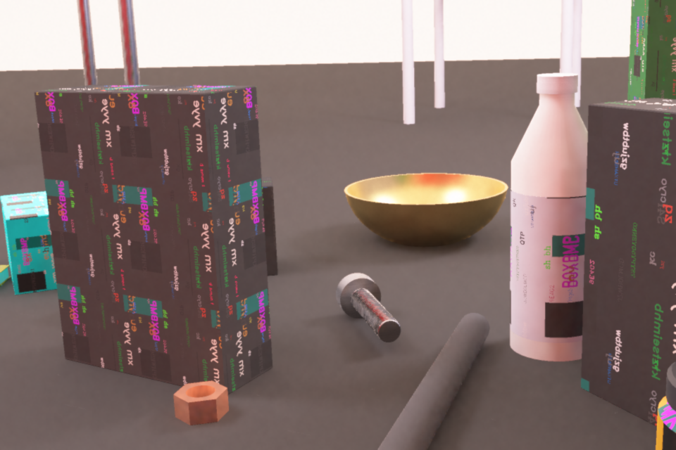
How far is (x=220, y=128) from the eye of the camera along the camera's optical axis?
1.992 feet

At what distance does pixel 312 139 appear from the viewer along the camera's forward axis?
1.986 m

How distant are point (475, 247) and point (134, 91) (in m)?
0.509

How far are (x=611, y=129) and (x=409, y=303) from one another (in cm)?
31.5

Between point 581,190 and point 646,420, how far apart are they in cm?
17.2

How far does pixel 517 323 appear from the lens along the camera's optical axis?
0.694 meters

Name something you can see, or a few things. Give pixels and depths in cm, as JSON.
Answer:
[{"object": "bowl", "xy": [426, 217], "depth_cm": 97.1}, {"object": "box", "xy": [158, 229], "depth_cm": 63.6}]

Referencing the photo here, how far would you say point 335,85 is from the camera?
3560mm

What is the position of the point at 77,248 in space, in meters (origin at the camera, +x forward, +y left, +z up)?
(0.686, 0.203, -0.018)

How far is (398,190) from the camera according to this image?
1.142 metres

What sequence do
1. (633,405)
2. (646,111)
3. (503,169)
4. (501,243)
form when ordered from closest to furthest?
(646,111)
(633,405)
(501,243)
(503,169)

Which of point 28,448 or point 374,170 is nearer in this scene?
point 28,448

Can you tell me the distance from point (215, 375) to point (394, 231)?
40.4 centimetres

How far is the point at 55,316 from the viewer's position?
832 mm

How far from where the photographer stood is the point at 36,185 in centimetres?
154.0

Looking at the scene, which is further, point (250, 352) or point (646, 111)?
point (250, 352)

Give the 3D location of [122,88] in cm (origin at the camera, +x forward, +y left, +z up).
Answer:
(66.8, 16.3, 10.4)

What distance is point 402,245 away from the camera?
40.92 inches
